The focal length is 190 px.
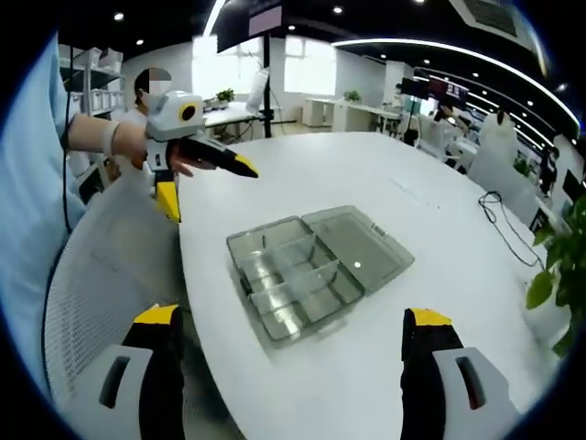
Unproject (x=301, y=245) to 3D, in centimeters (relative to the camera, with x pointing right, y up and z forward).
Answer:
(1.1, -2.8, 26.0)

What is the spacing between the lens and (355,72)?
413.3cm

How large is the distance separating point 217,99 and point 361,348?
3.565m

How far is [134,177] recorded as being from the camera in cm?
23.8

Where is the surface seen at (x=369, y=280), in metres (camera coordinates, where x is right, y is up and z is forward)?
(0.097, -0.071, 0.229)

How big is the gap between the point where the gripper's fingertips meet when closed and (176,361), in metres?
0.089

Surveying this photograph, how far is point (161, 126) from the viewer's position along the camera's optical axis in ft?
0.589

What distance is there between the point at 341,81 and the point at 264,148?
5309 millimetres

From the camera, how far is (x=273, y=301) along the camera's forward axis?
8.22 inches

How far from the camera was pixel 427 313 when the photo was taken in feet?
0.274

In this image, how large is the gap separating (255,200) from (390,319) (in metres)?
0.343

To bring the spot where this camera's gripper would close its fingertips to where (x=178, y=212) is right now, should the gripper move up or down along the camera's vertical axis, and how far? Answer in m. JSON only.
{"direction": "up", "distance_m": 0.074}

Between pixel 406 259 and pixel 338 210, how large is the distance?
0.483 feet

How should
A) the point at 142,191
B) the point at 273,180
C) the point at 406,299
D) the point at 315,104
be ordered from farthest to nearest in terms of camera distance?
the point at 315,104 > the point at 273,180 > the point at 142,191 > the point at 406,299

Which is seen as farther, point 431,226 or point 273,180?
point 273,180

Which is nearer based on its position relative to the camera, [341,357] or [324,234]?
[341,357]

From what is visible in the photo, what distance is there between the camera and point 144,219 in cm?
25.8

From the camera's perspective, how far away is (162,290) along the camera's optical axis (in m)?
0.237

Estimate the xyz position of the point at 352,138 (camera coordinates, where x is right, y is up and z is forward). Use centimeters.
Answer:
(30.5, 44.1, 89.9)

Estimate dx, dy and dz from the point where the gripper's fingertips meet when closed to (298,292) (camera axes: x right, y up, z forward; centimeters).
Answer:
(0.2, -2.2, 10.3)

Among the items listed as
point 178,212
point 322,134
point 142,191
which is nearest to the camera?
point 178,212

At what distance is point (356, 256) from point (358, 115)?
13.102 ft

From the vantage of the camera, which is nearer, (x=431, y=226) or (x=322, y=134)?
(x=431, y=226)

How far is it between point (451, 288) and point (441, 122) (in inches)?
77.72

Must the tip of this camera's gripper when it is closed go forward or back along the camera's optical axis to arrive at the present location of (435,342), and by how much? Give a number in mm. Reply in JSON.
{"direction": "back", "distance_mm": 66}

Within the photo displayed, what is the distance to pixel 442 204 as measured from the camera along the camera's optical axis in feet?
1.436

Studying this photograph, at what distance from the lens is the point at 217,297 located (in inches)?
9.16
